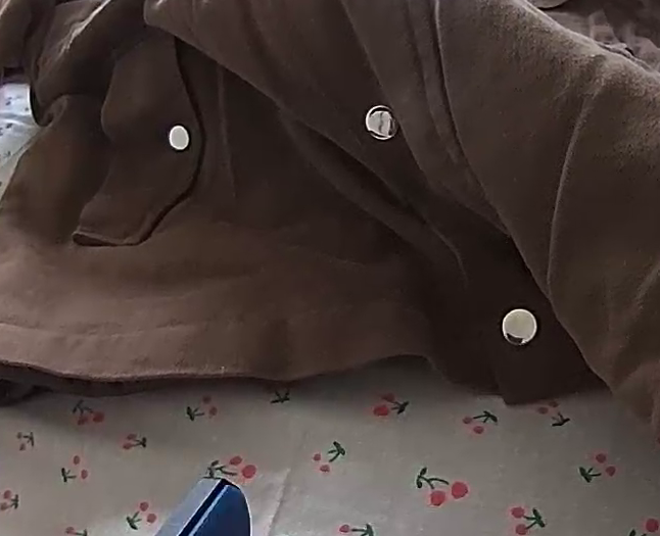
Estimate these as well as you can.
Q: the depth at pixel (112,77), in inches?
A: ~14.1in
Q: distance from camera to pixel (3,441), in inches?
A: ~10.7in
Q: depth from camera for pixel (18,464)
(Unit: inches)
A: ~10.3in
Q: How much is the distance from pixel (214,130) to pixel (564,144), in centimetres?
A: ~19.5cm
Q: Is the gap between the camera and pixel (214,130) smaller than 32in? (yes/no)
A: yes
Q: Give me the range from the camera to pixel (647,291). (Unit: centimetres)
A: ~16.1cm
